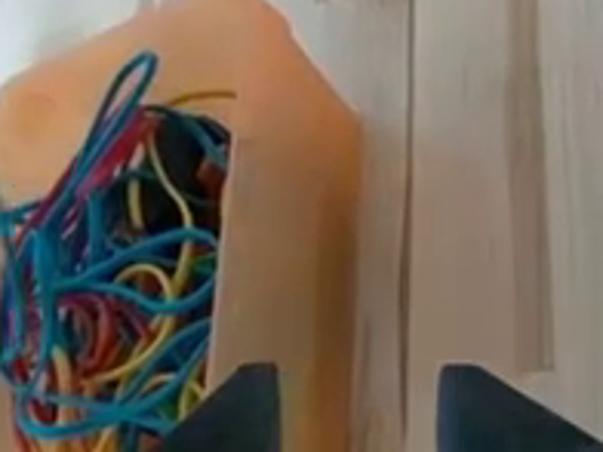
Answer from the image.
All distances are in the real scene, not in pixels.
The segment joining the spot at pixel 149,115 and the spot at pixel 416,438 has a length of 13.8 centimeters.
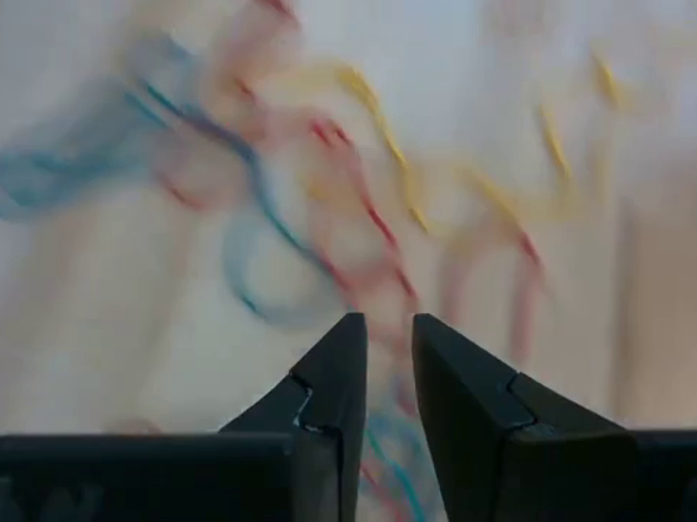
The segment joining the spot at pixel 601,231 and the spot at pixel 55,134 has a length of 24.5 centimeters.
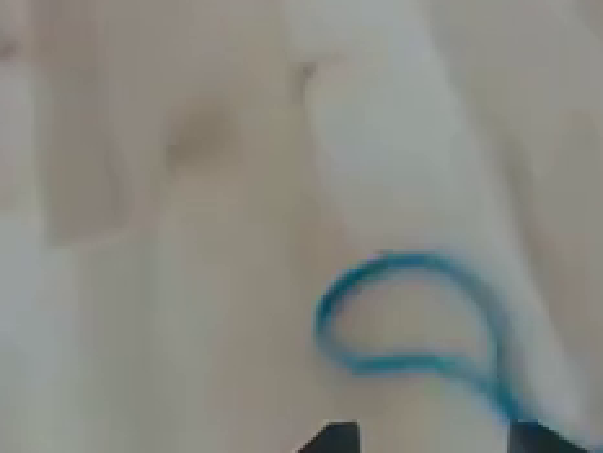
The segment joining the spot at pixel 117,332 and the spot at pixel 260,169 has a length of 6.4 centimeters.
